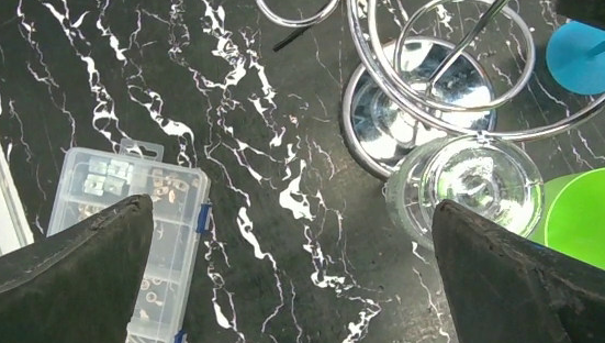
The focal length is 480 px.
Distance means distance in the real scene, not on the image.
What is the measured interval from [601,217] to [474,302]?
0.271 meters

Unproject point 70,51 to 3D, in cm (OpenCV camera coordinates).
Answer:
(-24.3, -12.6, 48.9)

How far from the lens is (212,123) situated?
0.473 meters

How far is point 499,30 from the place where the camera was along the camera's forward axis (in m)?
0.462

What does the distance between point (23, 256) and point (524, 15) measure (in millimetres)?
489

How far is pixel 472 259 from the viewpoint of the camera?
4.62 inches

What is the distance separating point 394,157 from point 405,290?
0.125 metres

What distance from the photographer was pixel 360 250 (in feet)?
1.493

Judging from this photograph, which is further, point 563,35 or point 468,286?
point 563,35

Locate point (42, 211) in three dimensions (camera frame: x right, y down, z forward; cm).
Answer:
(-26.3, 4.0, 47.6)

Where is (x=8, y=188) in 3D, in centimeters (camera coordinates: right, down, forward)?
(-30.9, 1.8, 49.2)

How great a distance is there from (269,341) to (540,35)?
394 millimetres

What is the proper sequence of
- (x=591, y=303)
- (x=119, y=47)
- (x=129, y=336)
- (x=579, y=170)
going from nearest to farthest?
(x=591, y=303)
(x=129, y=336)
(x=579, y=170)
(x=119, y=47)

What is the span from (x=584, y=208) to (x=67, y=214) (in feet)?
1.398

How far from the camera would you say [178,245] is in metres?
0.423

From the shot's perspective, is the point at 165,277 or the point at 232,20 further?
the point at 232,20

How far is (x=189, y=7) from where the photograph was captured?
484mm

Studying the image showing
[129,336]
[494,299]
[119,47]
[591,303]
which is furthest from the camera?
[119,47]

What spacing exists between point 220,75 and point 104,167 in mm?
142

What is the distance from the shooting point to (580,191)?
1.030ft

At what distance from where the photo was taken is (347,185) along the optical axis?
46.0 centimetres

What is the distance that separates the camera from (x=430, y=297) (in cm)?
44.8

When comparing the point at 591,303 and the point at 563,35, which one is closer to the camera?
the point at 591,303
